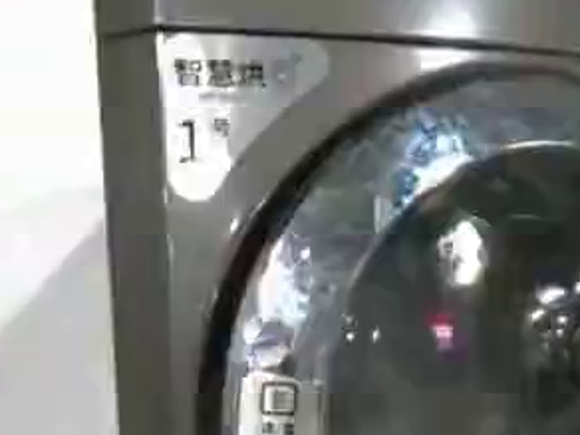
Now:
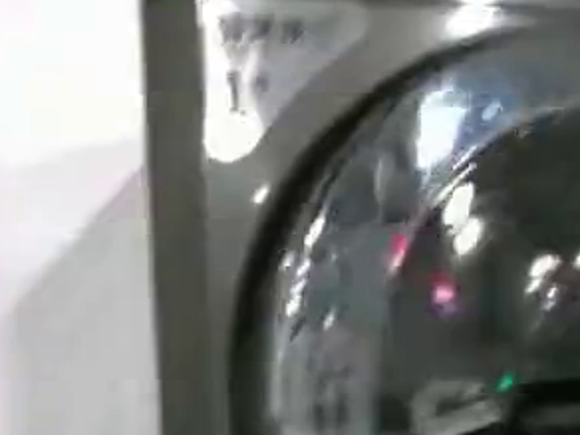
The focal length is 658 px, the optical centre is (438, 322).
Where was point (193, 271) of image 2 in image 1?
[157, 314]
